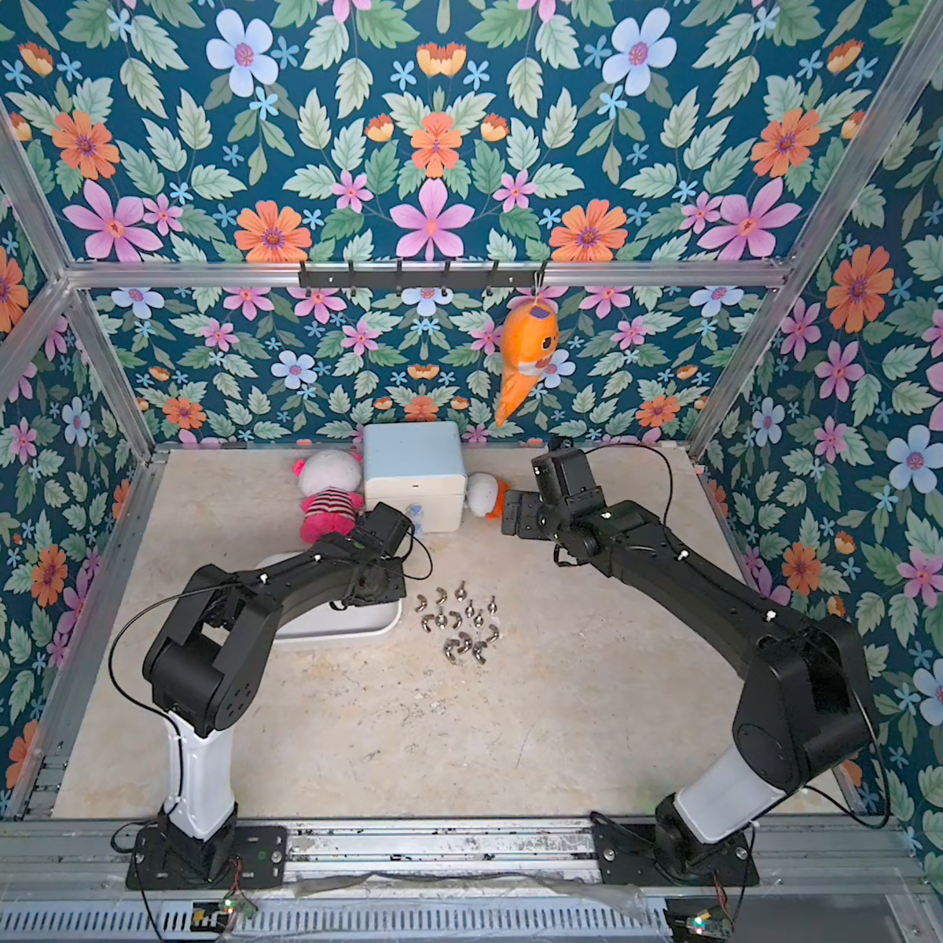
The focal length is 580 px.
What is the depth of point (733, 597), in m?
0.52
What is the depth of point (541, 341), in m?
0.95
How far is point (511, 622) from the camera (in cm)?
97.3
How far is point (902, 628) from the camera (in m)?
0.78
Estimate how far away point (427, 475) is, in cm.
96.6
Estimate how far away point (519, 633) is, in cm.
95.7
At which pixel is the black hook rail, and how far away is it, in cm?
(494, 280), 93.4 cm
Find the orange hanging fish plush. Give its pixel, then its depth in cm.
(531, 324), 93.5 cm
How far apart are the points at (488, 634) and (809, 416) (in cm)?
63.5
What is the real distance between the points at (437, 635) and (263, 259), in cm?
68.3
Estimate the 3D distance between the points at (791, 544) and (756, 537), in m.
0.09
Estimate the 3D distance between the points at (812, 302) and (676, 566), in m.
0.67
